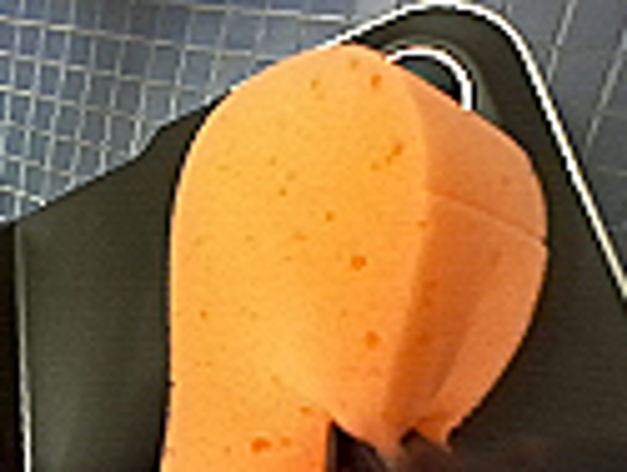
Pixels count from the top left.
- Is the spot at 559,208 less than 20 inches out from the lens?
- yes
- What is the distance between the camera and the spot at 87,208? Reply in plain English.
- The spot at 87,208 sits about 14.0 inches away.
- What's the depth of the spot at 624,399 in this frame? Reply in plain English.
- The depth is 7.5 inches.
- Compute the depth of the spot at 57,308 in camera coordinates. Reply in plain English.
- Somewhere near 13.7 inches.
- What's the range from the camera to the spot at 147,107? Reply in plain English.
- Depth: 22.9 inches.
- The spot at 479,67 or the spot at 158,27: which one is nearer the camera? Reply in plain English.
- The spot at 479,67 is closer to the camera.
